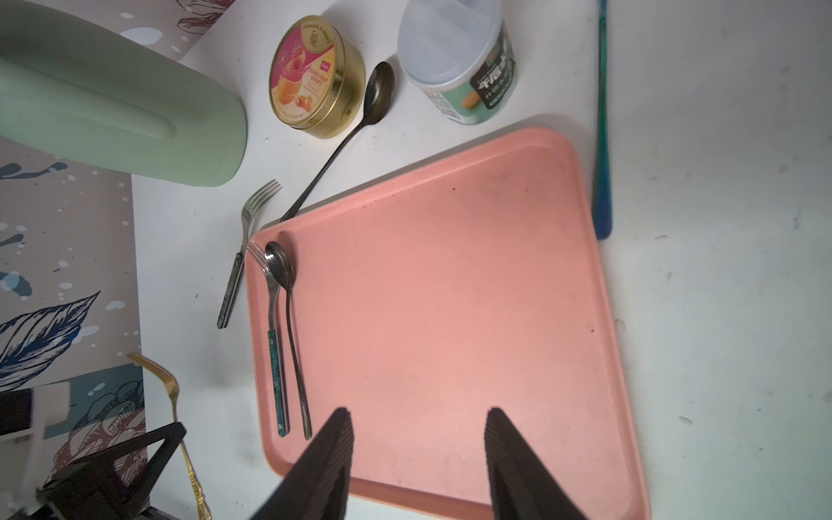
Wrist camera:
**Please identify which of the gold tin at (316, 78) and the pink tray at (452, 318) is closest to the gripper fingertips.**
The pink tray.

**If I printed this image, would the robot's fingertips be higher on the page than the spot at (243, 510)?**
Yes.

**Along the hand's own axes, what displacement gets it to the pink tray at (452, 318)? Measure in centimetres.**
Right by 3 centimetres; down by 7 centimetres; forward by 14 centimetres.

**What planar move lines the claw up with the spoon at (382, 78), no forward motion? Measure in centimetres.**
Left by 3 centimetres; up by 10 centimetres.

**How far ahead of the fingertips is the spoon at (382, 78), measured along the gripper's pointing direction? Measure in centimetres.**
24 centimetres.

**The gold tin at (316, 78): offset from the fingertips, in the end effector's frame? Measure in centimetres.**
Left by 10 centimetres; up by 11 centimetres; forward by 26 centimetres.

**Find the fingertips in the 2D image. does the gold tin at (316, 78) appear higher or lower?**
Higher.

